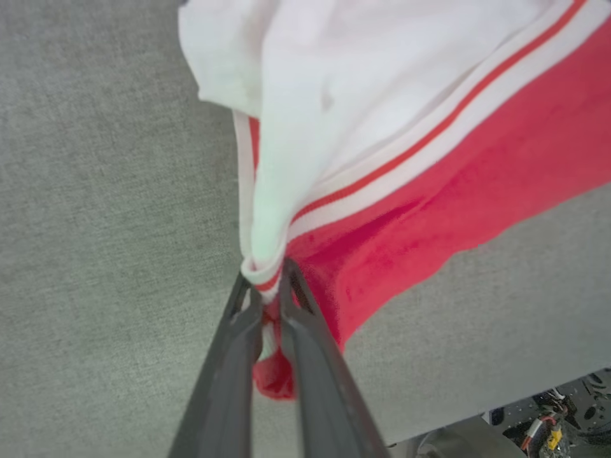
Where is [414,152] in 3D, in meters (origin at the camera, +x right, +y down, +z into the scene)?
(0.043, -0.031, 0.131)

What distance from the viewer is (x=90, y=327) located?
5.32 inches

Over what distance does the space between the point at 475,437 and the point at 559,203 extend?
1.282 feet

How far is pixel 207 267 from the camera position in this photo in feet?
0.454

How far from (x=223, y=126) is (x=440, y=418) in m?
0.213

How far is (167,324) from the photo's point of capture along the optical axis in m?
0.144

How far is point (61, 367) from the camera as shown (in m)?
0.137

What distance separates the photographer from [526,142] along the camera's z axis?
0.472ft

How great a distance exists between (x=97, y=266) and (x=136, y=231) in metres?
0.024

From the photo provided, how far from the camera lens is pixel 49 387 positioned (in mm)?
138

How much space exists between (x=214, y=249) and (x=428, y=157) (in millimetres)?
99

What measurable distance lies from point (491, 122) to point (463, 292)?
0.088 m

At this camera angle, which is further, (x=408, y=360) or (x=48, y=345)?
(x=408, y=360)

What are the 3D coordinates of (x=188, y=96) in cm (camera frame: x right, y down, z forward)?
(-4.6, -5.2, 11.4)

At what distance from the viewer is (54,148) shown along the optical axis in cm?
10.8

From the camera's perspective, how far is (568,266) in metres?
0.184

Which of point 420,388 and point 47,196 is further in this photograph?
point 420,388

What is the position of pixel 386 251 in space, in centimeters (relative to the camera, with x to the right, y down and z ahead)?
(3.5, 1.0, 14.4)

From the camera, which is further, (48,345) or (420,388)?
(420,388)

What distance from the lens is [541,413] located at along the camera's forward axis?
1.853 ft
